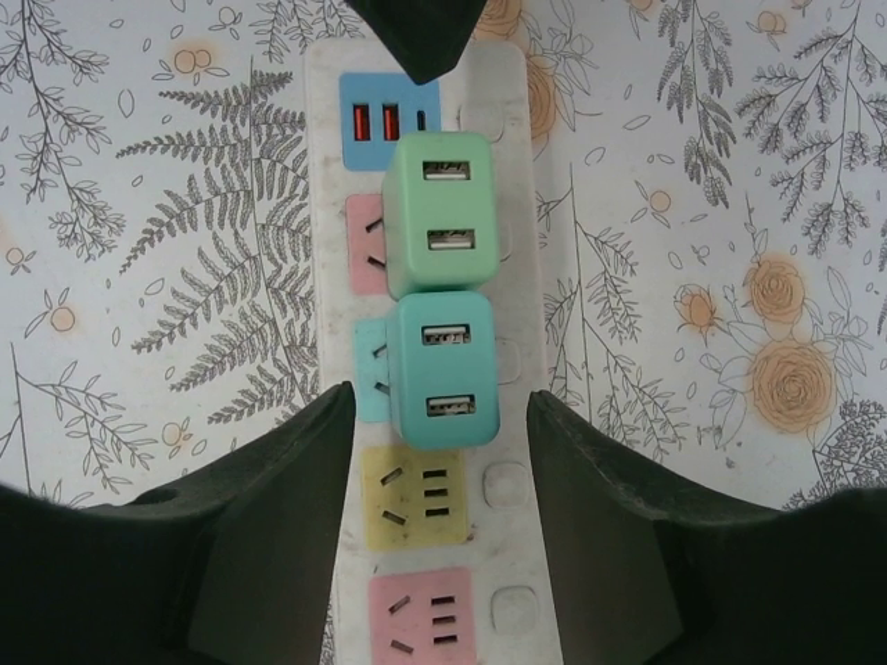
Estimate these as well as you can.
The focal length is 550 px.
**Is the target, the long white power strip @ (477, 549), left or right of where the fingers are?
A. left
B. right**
B

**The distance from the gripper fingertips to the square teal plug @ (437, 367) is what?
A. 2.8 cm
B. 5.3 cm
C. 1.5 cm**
C

